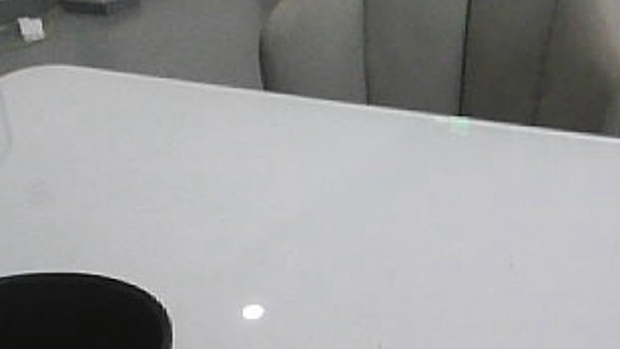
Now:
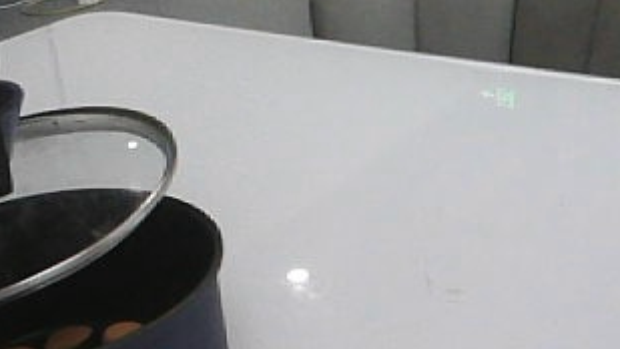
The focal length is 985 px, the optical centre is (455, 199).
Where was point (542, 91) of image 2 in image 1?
[492, 143]
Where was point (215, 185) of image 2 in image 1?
[164, 253]
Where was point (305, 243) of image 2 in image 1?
[257, 309]
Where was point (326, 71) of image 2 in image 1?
[276, 125]
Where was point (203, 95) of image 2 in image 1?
[152, 153]
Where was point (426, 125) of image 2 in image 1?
[377, 181]
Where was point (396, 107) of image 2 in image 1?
[347, 162]
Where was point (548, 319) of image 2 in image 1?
out of view
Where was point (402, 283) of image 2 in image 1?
out of view
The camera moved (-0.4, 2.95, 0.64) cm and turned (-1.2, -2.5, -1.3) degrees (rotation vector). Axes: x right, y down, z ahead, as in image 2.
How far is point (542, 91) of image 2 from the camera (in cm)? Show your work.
Same point in image 1: (492, 143)
Lens distortion: small
Corrected for the turn = (492, 143) rotated by (1.2, 2.5, 1.3) degrees = (537, 123)
Disparity in y = 123 − 91 = 32 px
Pixels from centre = 123 − 199 = -76 px
Depth = (focal length × move down − pixels from centre × move ahead) ÷ disparity = (985 × 2.95 − (-76) × 0.64) ÷ 32 = (2905.75 − (-48.64)) ÷ 32 = 2954.39 ÷ 32 = 92.3 cm
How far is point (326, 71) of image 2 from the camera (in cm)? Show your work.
Same point in image 1: (276, 125)
Lens distortion: small
Corrected for the turn = (276, 125) rotated by (1.2, 2.5, 1.3) degrees = (322, 101)
Disparity in y = 101 − 71 = 30 px
Pixels from centre = 101 − 199 = -98 px
Depth = (focal length × move down − pixels from centre × move ahead) ÷ disparity = (985 × 2.95 − (-98) × 0.64) ÷ 30 = (2905.75 − (-62.72)) ÷ 30 = 2968.47 ÷ 30 = 98.9 cm
